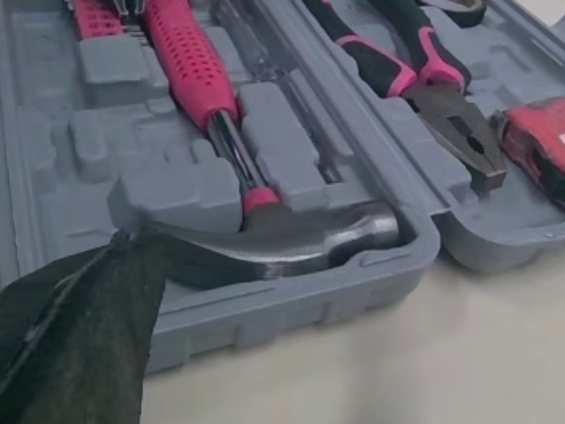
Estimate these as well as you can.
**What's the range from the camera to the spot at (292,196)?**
I'd estimate 0.201 m.

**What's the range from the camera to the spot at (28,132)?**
I'd estimate 0.208 m.

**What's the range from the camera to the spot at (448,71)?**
I'd estimate 0.252 m.

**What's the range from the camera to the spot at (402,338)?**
I'd estimate 0.183 m.

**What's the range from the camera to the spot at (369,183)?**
I'd estimate 0.209 m.

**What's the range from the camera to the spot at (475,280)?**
I'd estimate 0.200 m.

